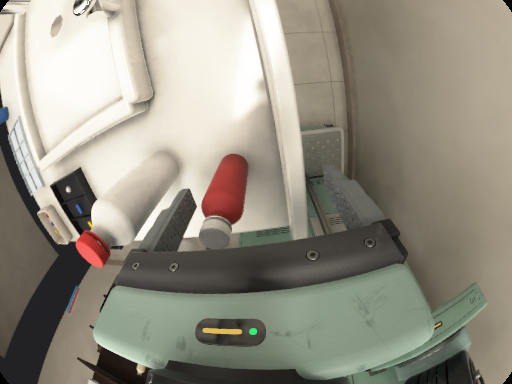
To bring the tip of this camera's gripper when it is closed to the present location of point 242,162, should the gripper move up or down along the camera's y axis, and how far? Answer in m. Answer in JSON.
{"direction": "up", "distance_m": 0.025}

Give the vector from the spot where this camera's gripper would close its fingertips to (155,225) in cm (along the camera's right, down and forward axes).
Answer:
(-6.7, 2.7, -4.0)

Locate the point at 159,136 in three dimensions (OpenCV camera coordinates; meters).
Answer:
(-0.108, -0.062, 0.186)

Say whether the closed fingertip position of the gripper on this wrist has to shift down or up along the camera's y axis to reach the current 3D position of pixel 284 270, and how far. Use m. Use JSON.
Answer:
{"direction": "down", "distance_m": 0.028}

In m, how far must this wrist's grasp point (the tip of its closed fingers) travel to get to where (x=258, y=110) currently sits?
0.078

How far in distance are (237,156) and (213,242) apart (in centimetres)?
10.2

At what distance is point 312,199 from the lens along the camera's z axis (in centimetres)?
77.4

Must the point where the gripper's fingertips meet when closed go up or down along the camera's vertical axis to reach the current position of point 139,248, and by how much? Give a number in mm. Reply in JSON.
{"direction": "down", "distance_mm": 36}

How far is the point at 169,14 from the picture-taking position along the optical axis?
115 millimetres

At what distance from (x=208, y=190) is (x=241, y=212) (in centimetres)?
2.9

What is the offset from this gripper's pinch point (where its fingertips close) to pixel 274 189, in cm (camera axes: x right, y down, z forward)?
(2.2, 0.1, 6.7)

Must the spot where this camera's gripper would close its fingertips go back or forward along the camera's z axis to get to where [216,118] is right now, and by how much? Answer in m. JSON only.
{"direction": "forward", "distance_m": 0.025}

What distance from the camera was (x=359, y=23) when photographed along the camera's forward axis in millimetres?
501

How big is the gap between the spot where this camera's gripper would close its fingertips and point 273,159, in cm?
6.0

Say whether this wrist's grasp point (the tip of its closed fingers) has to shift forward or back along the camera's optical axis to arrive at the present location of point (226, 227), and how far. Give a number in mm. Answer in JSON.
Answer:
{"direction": "back", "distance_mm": 40}

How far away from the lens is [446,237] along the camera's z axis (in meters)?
0.349

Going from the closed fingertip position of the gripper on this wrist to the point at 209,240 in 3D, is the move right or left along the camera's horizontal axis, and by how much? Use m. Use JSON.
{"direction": "left", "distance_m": 0.029}

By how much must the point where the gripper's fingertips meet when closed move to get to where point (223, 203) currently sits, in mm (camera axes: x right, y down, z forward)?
(-22, 12, -26)

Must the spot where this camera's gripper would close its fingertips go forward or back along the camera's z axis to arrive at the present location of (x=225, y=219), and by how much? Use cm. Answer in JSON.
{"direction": "back", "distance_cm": 3.6}

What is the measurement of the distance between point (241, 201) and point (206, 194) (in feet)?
0.085
